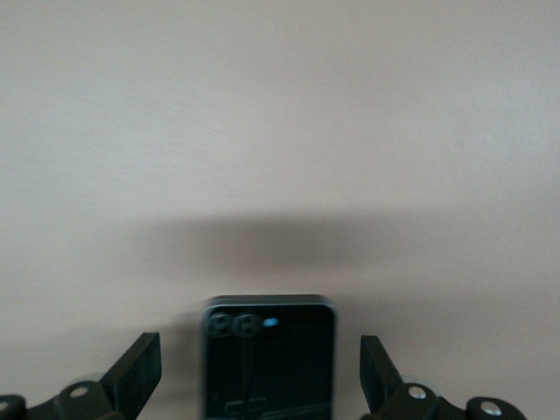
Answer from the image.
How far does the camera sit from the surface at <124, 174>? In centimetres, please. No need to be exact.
~18 cm.
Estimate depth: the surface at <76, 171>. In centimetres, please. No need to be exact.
~18 cm.
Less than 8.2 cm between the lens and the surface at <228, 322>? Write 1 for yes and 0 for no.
0
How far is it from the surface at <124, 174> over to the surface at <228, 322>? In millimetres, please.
~95 mm.
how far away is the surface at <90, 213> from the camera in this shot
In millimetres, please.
~179 mm.
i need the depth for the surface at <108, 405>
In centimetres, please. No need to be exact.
~10 cm.
